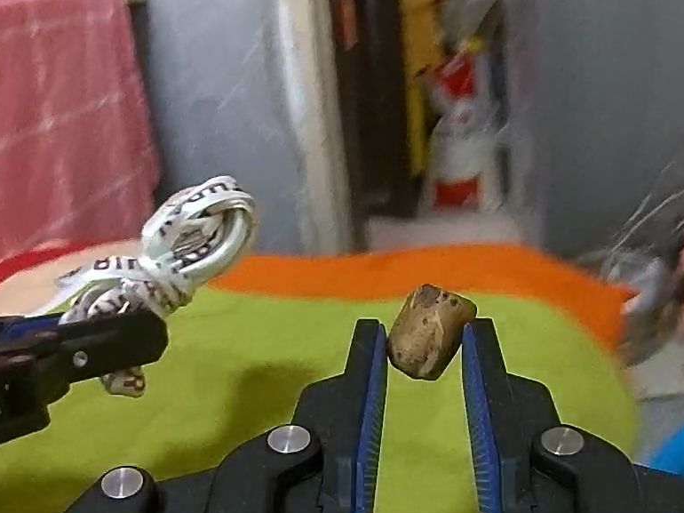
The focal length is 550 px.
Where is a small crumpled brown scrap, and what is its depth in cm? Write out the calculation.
Pixel: (428, 332)
Endpoints: (404, 373), (450, 292)
Apparent size = sqrt((450 - 404)^2 + (373 - 292)^2) = 93 px
True size ≈ 2.2 cm
Distance from the camera = focal length * true size / apparent size = 550 * 2.2 / 93 = 13.0 cm
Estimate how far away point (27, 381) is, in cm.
10.1
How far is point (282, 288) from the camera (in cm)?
34.4
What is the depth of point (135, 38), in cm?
71.8
